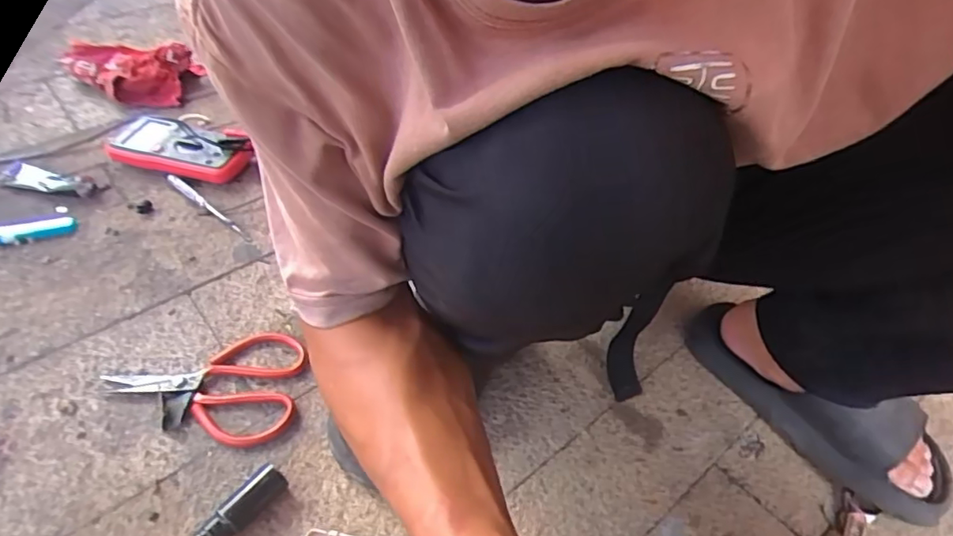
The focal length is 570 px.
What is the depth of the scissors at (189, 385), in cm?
57.2
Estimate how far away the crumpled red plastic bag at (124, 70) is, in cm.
92.9
